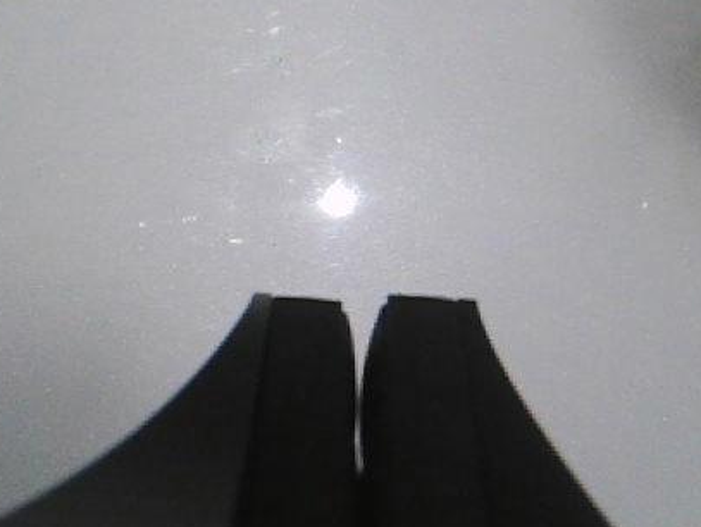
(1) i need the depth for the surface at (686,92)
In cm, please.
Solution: Around 37.0 cm
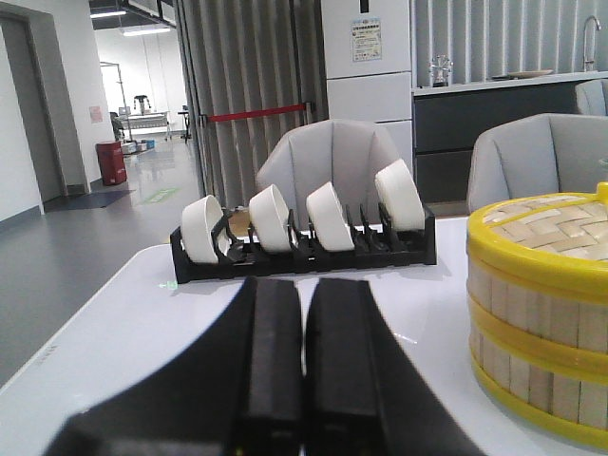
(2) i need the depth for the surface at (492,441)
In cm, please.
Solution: Around 35.8 cm
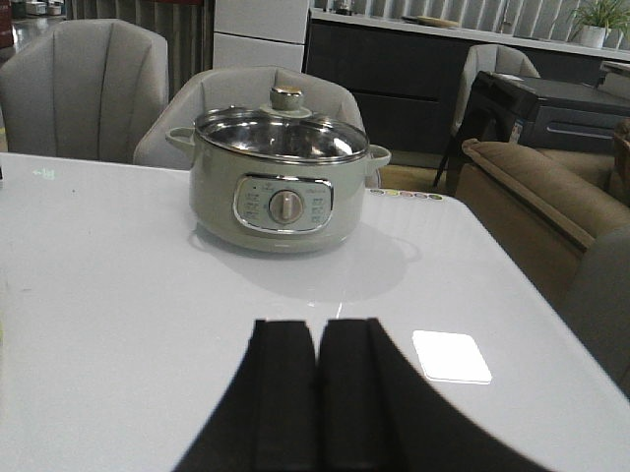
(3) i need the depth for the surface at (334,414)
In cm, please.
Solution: Around 8.6 cm
